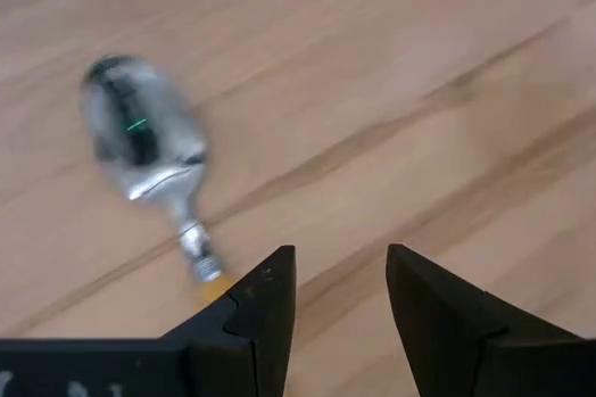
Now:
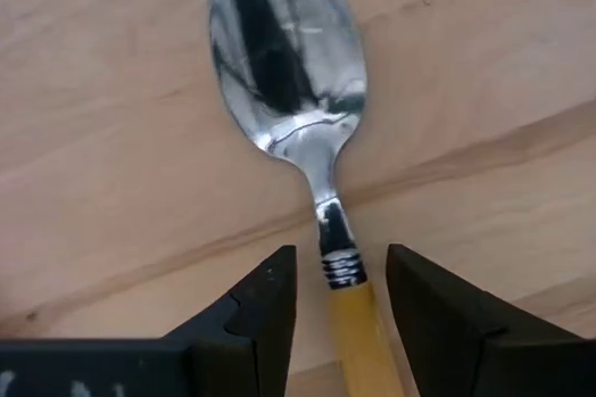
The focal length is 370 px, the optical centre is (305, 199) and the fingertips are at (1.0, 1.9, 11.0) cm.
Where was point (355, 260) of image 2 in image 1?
[210, 264]
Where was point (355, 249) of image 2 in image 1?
[212, 256]
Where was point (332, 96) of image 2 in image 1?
[181, 158]
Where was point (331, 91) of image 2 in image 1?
[180, 155]
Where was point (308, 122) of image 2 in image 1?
[168, 175]
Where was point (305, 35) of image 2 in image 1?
[160, 117]
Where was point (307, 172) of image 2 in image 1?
[171, 211]
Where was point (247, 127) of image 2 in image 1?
[122, 187]
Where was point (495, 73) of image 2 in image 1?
[291, 127]
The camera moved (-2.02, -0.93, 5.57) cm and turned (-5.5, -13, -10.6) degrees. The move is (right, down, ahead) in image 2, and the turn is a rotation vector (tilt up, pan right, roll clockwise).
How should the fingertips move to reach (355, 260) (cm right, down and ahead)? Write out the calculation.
Match in image 1: (210, 264)
Lens distortion: small
Corrected for the turn = (210, 264) rotated by (5.5, 13, 10.6) degrees = (289, 216)
Shift in x = 289 - 355 = -66 px
Pixels from centre = 289 - 305 = -16 px
Depth = (focal length * move right - pixels from centre * move ahead) / shift = (370 * (-2.02) - (-16) * 5.57) / (-66) = (-747.4 - (-89.12)) / (-66) = -658.28 / (-66) = 10.0 cm
Right of the camera = (x - centre x) * depth / focal length = (355 - 305) * 10.0 / 370 = 1.4 cm
Down from the camera = (y - centre y) * depth / focal length = (260 - 199) * 10.0 / 370 = 1.6 cm
Offset = (right, down, depth) - fingertips = (1.4, 1.6, 10.0) - (1.0, 1.9, 11.0) = (0.4, -0.3, -1.0) cm
Is that point where the fingertips would close? yes
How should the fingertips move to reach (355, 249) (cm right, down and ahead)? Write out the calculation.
Match in image 1: (212, 256)
Lens distortion: small
Corrected for the turn = (212, 256) rotated by (5.5, 13, 10.6) degrees = (293, 209)
Shift in x = 293 - 355 = -62 px
Pixels from centre = 293 - 305 = -12 px
Depth = (focal length * move right - pixels from centre * move ahead) / shift = (370 * (-2.02) - (-12) * 5.57) / (-62) = (-747.4 - (-66.84)) / (-62) = -680.56 / (-62) = 11.0 cm
Right of the camera = (x - centre x) * depth / focal length = (355 - 305) * 11.0 / 370 = 1.5 cm
Down from the camera = (y - centre y) * depth / focal length = (249 - 199) * 11.0 / 370 = 1.5 cm
Offset = (right, down, depth) - fingertips = (1.5, 1.5, 11.0) - (1.0, 1.9, 11.0) = (0.5, -0.4, 0.0) cm
Is that point where the fingertips would close? yes
